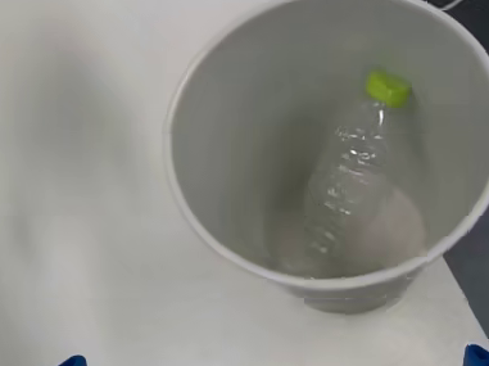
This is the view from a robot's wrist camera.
Operator: After turning the picture upside down, would the bottle located at (353, 206) end up nearer the top edge than the lime-green cap located at (393, 91)?
Robot: yes
Operator: Panning which way, left or right, would carry the lime-green cap located at (393, 91) out of view before it ever reaches the centre?
Robot: left
Operator: Treated as a south-up map, would the lime-green cap located at (393, 91) lie to the south of the bottle located at (353, 206)?
Robot: yes
